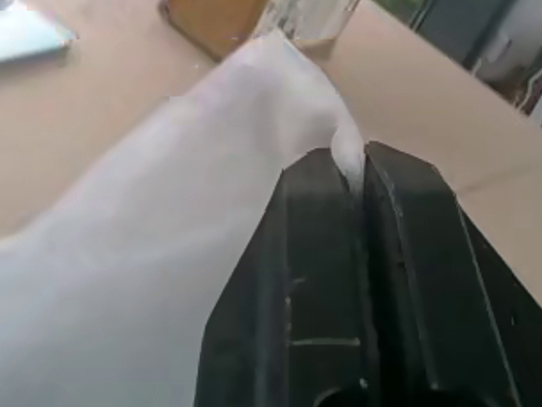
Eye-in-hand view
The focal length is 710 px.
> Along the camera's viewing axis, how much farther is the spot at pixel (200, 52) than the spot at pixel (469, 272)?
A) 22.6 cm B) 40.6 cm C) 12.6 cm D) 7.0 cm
B)
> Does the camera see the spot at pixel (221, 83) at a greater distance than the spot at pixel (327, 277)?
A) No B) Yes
B)
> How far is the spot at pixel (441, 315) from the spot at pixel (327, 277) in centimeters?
1.1 cm
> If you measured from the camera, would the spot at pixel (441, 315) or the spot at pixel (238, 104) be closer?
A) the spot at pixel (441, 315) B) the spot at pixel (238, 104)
A)
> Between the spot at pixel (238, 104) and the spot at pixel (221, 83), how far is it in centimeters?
0.7 cm
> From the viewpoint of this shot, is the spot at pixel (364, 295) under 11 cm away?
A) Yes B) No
A)
